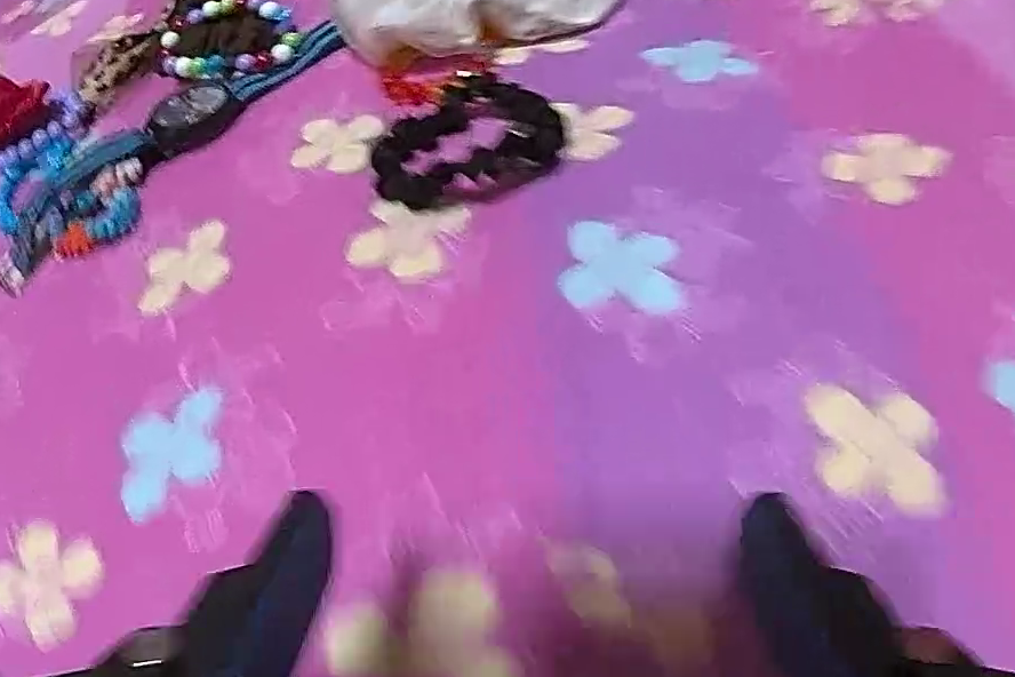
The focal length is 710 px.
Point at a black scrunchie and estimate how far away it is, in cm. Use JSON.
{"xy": [527, 149], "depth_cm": 23.5}
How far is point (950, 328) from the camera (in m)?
0.186
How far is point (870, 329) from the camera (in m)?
0.189
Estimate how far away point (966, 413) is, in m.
0.169
